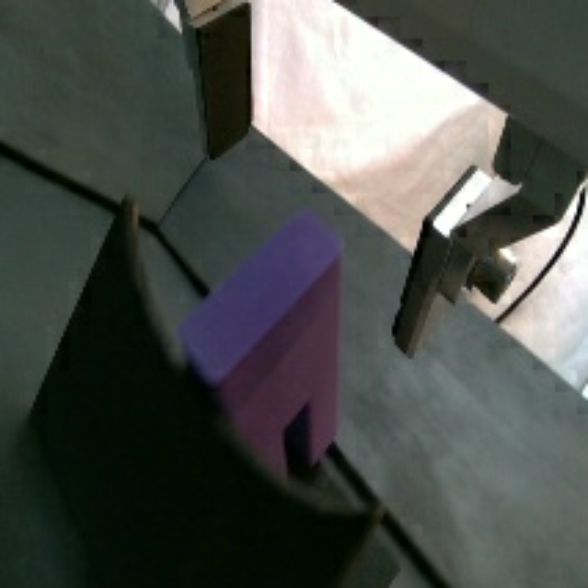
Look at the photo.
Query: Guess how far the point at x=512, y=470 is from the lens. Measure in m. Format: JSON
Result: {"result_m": 0.335}
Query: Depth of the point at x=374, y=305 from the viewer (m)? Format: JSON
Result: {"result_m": 0.427}
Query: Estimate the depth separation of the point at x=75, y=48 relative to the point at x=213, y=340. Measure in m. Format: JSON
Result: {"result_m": 0.287}
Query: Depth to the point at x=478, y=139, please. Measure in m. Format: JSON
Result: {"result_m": 0.543}
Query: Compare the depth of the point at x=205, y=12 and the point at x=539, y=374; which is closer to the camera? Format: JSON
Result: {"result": "point at x=205, y=12"}
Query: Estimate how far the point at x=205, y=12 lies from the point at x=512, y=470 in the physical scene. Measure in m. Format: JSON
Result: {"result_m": 0.327}
